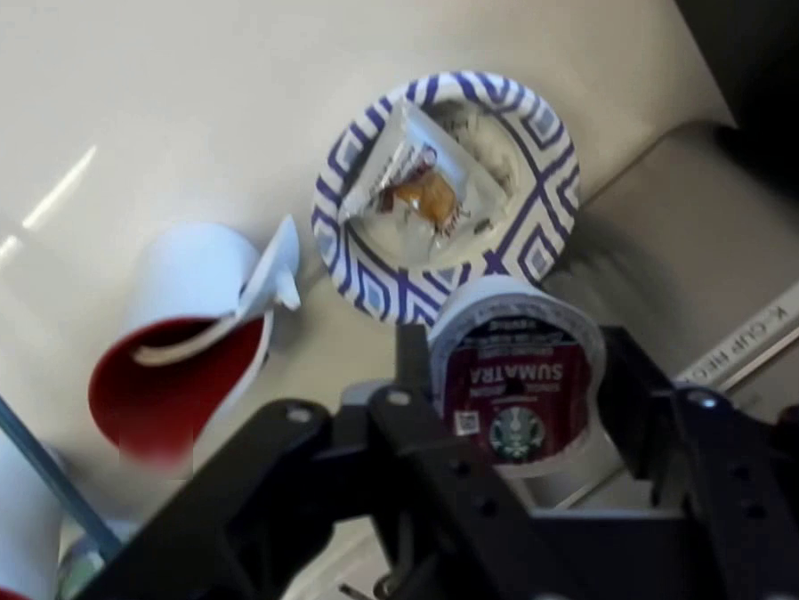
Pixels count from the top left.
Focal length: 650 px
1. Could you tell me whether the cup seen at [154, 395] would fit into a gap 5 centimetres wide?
No.
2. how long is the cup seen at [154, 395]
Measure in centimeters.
12.6 centimetres.
